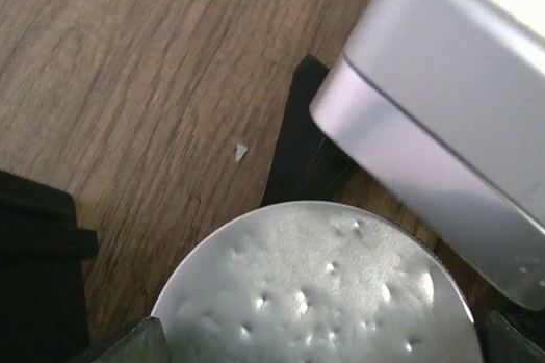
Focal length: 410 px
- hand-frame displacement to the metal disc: left: 2 mm, up: 2 mm, forward: 4 mm
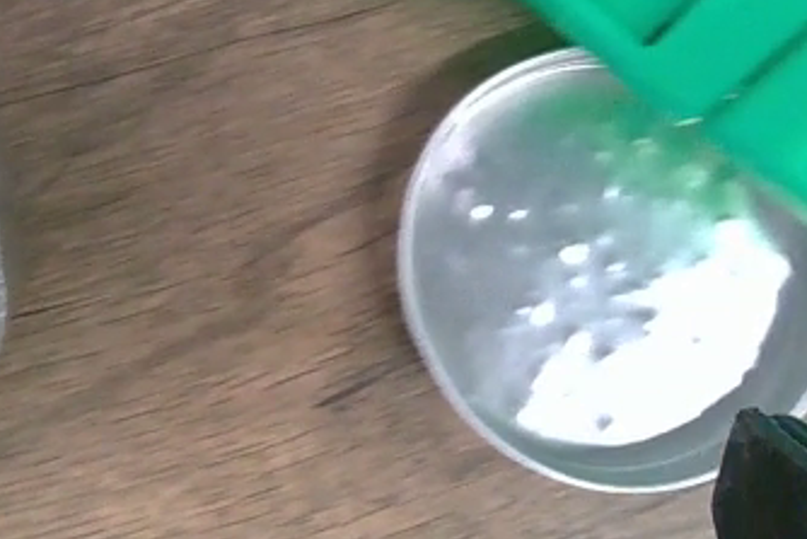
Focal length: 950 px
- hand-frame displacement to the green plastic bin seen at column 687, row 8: right: 66 mm, up: 24 mm, forward: 79 mm
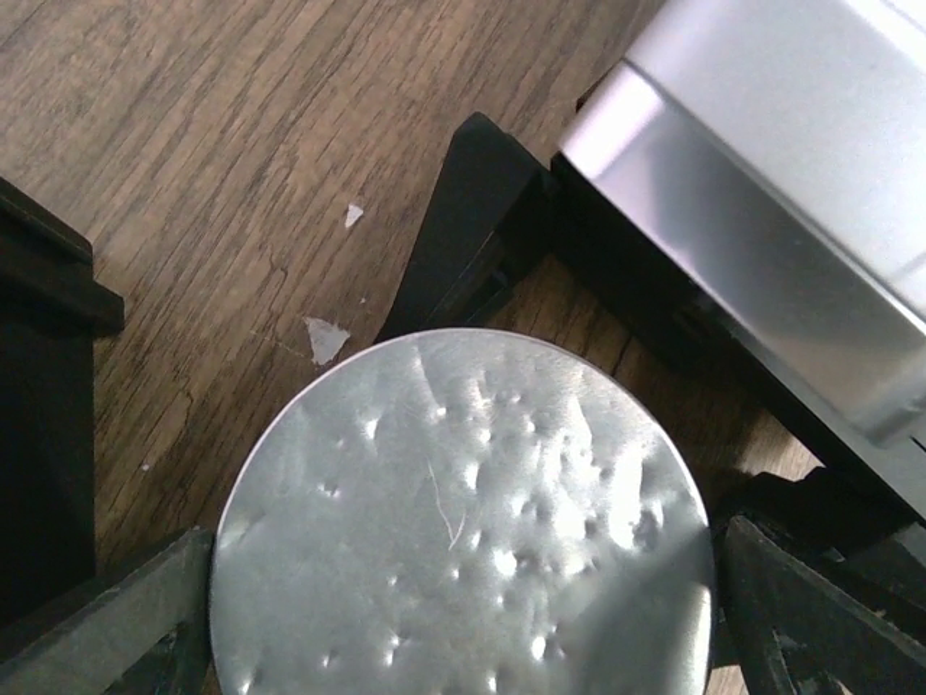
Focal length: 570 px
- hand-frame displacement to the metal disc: left: 2 mm, up: 8 mm, forward: 1 mm
